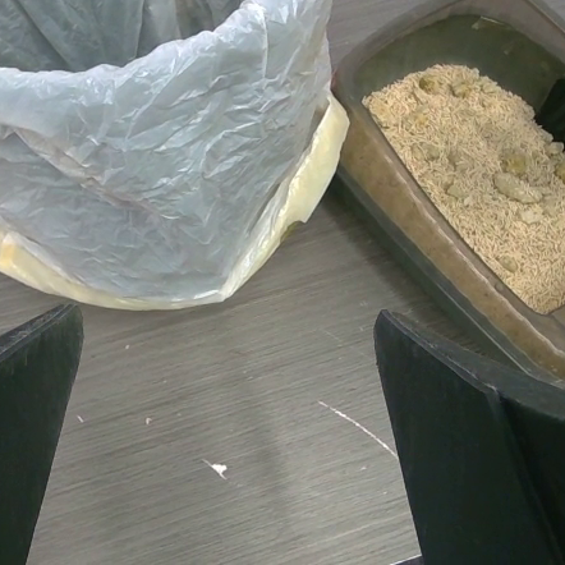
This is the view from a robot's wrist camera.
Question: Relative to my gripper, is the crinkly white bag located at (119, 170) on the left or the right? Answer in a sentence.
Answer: To line up with the crinkly white bag located at (119, 170), the gripper must shift left.

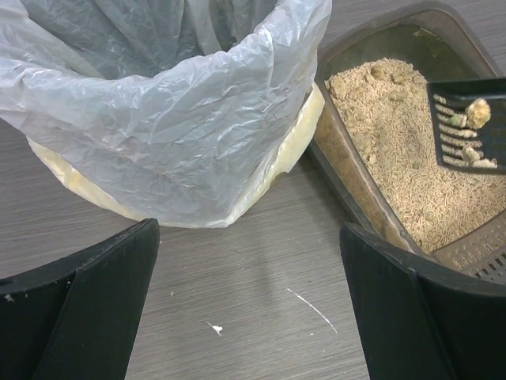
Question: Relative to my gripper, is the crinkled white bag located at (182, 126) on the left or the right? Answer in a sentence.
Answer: To line up with the crinkled white bag located at (182, 126), the gripper must shift left.

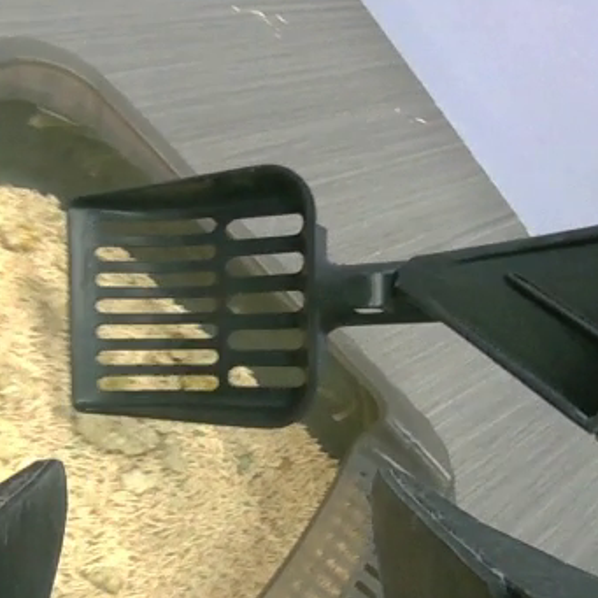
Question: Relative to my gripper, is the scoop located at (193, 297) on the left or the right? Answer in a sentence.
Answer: To line up with the scoop located at (193, 297), the gripper must shift left.

